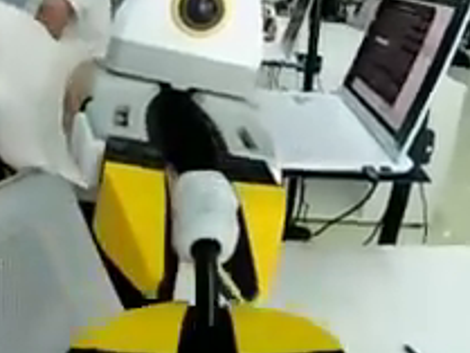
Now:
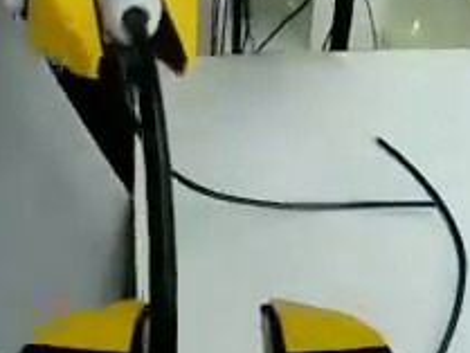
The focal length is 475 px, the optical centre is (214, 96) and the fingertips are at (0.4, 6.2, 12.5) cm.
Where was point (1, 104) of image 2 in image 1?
[49, 292]
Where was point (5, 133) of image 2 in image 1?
[49, 322]
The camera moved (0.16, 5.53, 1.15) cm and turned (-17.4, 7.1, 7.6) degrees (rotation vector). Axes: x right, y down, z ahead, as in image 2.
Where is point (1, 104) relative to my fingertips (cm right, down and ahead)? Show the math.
Same point in image 1: (49, 292)
Lens distortion: too large to triangulate
Estimated depth ≈ 31.1 cm
Right of the camera ≈ -15.1 cm
Down from the camera ≈ 0.6 cm
Offset = (right, down, depth) - fingertips = (-15.1, 0.6, 31.1) - (0.4, 6.2, 12.5) = (-15.5, -5.6, 18.6) cm
Between the fingers? no
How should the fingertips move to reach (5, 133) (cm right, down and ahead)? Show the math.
Same point in image 1: (49, 322)
Lens distortion: too large to triangulate
Estimated depth ≈ 30.7 cm
Right of the camera ≈ -14.5 cm
Down from the camera ≈ 2.6 cm
Offset = (right, down, depth) - fingertips = (-14.5, 2.6, 30.7) - (0.4, 6.2, 12.5) = (-14.9, -3.6, 18.2) cm
Between the fingers? no
